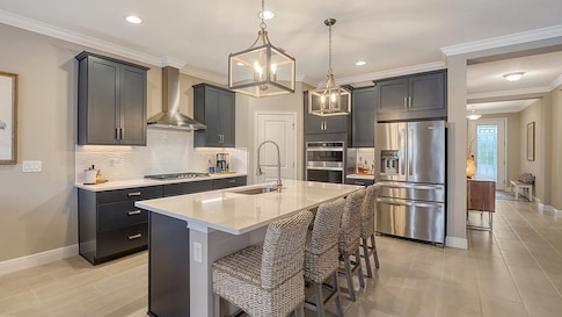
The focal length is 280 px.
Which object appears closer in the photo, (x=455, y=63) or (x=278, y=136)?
(x=455, y=63)

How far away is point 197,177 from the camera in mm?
4329

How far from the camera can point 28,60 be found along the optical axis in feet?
9.48

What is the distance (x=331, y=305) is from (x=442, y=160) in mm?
2622

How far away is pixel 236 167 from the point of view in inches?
217

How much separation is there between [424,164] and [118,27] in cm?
432

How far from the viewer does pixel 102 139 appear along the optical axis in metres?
3.34

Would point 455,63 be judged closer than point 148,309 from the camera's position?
No

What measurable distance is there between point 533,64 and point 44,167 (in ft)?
23.8

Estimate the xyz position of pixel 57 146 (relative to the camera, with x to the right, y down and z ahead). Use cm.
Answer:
(-267, -14, 315)

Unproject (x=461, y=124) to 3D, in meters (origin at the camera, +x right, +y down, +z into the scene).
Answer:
(2.42, -0.46, 3.98)

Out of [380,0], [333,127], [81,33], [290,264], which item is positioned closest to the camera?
[290,264]

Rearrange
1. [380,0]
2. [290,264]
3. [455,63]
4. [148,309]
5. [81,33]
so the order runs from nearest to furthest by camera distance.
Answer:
[290,264] < [148,309] < [380,0] < [81,33] < [455,63]

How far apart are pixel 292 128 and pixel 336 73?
4.23ft

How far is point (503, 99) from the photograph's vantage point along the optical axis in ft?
22.4

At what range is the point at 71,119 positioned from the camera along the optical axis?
3257mm

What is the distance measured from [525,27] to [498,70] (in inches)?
79.0

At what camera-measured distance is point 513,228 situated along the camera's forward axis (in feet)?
17.1

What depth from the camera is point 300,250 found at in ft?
5.62

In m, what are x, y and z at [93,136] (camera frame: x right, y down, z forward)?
(-2.30, -0.27, 3.25)

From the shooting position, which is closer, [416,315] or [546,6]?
[416,315]

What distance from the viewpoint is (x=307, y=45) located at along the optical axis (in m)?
3.81

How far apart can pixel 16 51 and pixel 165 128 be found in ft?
6.42
